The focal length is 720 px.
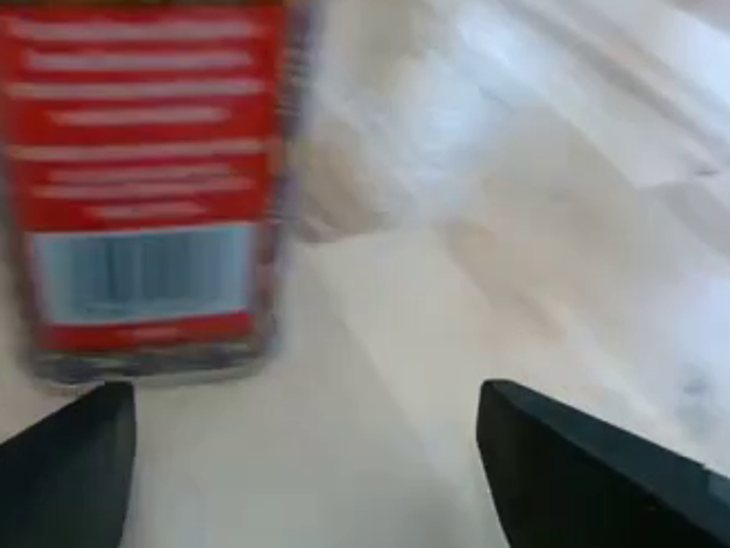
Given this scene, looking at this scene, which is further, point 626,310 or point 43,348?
point 626,310

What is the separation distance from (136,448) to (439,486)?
0.048m

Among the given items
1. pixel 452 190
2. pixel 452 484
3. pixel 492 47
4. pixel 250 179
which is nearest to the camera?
pixel 250 179

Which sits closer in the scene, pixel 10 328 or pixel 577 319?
pixel 10 328

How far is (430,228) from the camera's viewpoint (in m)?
0.162

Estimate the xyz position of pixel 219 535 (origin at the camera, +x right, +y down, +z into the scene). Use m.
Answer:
(-0.021, 0.038, 0.102)

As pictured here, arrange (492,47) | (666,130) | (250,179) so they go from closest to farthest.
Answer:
(250,179) < (666,130) < (492,47)

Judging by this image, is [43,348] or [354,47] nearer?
[43,348]

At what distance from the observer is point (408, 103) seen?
0.654 ft

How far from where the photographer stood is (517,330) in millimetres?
144

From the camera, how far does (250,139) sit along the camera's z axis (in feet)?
0.294

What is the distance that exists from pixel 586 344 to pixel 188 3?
101mm

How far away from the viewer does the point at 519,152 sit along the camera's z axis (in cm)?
19.0

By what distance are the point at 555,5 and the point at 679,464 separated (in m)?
0.212

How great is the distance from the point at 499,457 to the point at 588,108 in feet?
0.448

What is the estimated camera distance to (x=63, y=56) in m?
0.075

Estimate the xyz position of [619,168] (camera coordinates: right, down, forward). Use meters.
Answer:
(0.062, -0.026, 0.192)

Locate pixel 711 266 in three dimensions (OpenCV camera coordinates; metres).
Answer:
(0.074, -0.002, 0.169)

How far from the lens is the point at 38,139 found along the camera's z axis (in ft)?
0.266

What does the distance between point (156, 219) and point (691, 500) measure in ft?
0.223

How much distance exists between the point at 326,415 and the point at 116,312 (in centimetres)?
4.0

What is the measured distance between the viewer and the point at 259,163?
9.2cm

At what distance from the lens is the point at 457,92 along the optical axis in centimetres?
20.7
